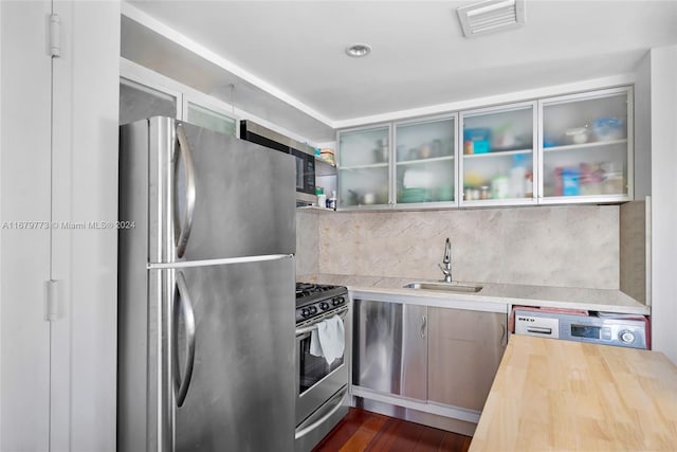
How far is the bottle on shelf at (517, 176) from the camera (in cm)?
251.4
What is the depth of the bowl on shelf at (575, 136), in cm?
236.7
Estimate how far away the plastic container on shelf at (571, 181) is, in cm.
236.3
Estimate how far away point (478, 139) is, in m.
2.66
